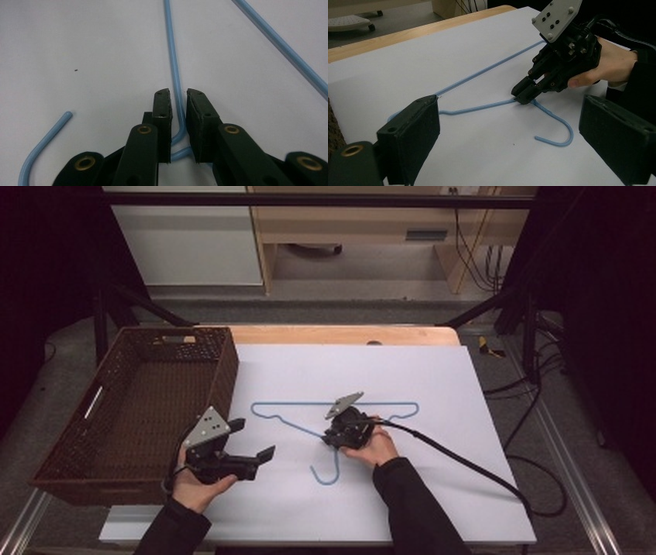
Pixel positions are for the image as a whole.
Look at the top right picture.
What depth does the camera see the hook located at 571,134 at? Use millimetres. approximately 248 mm
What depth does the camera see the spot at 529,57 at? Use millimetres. approximately 386 mm
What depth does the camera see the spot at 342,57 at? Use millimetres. approximately 355 mm
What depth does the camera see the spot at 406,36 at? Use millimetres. approximately 439 mm
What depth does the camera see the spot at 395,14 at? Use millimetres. approximately 1765 mm
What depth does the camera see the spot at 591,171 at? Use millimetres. approximately 213 mm
